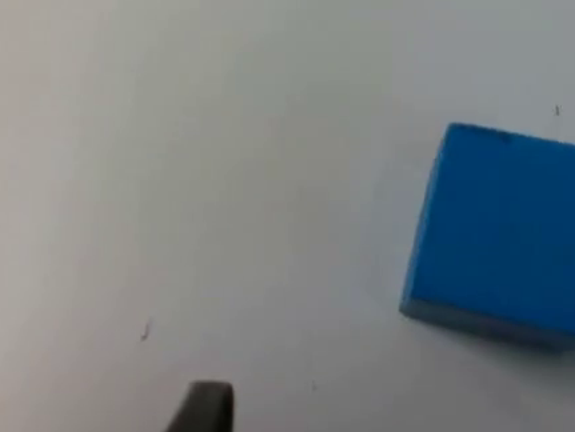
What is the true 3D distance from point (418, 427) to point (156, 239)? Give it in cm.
Around 10.5 centimeters.

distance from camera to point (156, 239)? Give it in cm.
It's roughly 27.6 centimeters from the lens.

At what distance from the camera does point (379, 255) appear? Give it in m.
About 0.269 meters from the camera.

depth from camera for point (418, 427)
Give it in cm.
Approximately 25.5 centimeters.

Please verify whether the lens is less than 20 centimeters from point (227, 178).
Nope

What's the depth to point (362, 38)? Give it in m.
Close to 0.288 meters.

